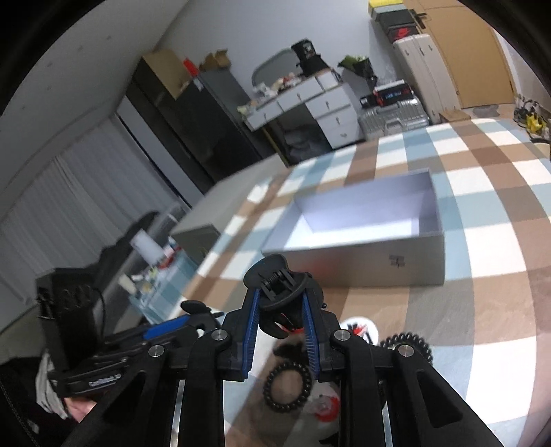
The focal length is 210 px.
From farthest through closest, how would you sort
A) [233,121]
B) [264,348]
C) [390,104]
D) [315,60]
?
[233,121]
[315,60]
[390,104]
[264,348]

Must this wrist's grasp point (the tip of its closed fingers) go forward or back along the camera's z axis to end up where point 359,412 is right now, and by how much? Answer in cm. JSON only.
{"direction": "back", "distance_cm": 8.8}

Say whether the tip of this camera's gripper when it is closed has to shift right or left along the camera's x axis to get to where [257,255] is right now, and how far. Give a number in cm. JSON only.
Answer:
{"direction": "left", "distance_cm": 4.3}

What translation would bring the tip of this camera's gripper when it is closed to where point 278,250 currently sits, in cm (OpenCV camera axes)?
(-0.5, -2.4, 8.8)

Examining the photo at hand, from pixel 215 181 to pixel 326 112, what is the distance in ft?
5.522

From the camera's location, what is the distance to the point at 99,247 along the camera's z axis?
7.664 feet

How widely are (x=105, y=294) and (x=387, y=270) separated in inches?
76.80

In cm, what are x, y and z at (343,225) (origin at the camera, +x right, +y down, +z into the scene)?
(8.3, -1.8, 27.7)

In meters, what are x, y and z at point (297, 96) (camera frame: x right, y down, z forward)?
(0.121, -1.126, 1.400)

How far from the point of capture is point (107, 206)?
7.919 ft

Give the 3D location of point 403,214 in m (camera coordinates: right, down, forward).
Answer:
(0.144, -0.030, 0.221)

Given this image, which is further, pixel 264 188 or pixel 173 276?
pixel 173 276

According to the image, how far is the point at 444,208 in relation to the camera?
200 mm

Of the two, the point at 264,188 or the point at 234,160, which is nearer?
the point at 264,188

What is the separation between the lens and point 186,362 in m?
0.064

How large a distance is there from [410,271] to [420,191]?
9.7 centimetres

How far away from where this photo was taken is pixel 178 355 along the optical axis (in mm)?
67

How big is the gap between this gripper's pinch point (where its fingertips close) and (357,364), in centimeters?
7.4

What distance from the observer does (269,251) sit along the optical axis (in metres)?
0.225

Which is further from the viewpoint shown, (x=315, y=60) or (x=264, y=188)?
(x=315, y=60)

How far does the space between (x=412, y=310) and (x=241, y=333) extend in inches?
5.87

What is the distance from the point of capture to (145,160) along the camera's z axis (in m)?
2.684

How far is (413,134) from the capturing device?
0.374m

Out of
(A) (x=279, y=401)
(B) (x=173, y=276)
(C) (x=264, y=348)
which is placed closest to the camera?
(A) (x=279, y=401)

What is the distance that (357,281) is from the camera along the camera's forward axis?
0.196 m

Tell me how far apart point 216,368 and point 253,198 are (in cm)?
54.8

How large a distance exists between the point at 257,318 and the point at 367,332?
11.0cm
